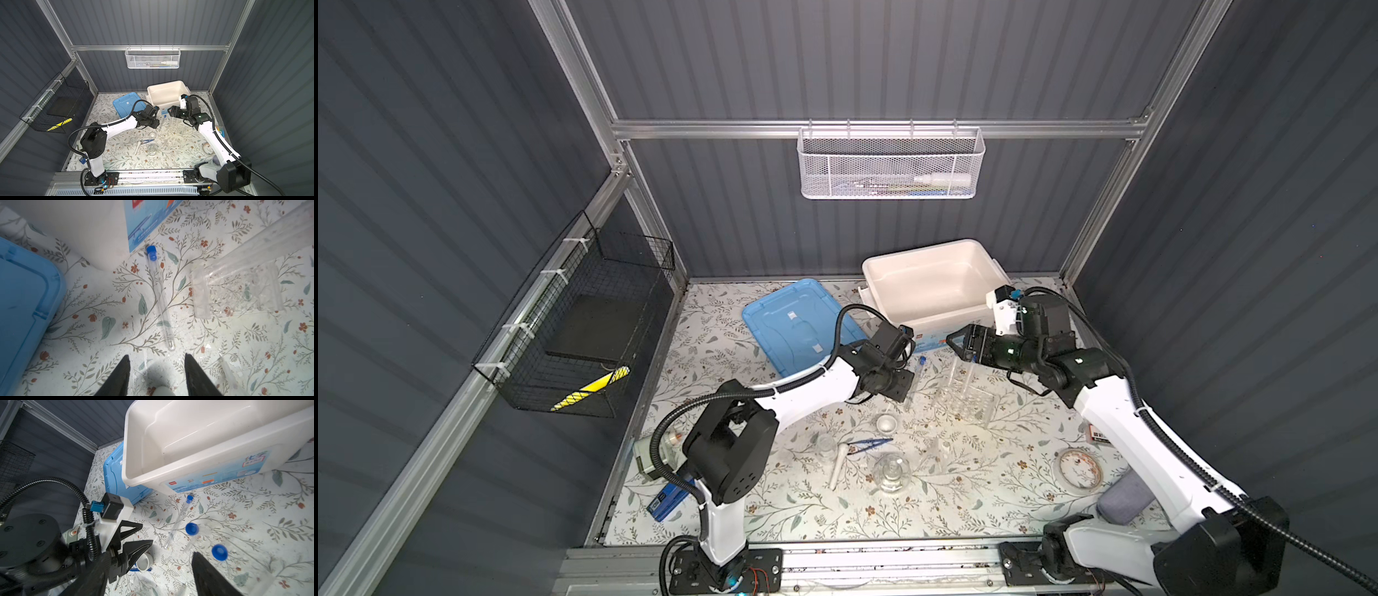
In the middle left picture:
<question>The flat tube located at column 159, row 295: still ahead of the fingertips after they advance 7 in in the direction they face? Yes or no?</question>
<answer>No.</answer>
